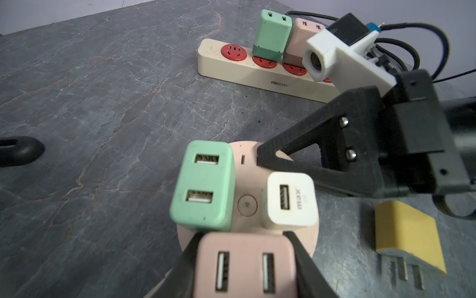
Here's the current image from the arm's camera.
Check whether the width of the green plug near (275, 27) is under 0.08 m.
yep
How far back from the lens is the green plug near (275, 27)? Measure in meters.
0.202 m from the camera.
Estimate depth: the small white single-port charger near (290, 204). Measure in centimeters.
Somewhere near 7.8 cm.
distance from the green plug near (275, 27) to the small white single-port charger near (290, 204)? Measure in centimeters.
That's roughly 20.4 cm.
